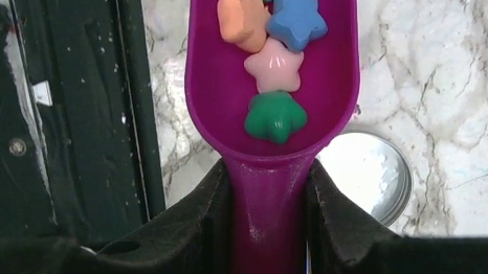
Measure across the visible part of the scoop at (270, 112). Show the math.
True size ≈ 5.1 cm
Opposite edges: (190, 112), (352, 112)
Apparent size = 352 - 190 = 162 px
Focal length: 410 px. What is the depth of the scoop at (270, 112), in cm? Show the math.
Distance = focal length × true size / apparent size = 410 × 5.1 / 162 = 12.9 cm
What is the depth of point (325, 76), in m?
0.148
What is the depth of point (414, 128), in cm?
29.8
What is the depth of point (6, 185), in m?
0.288
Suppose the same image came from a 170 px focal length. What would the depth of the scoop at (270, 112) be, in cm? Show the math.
Distance = focal length × true size / apparent size = 170 × 5.1 / 162 = 5.4 cm
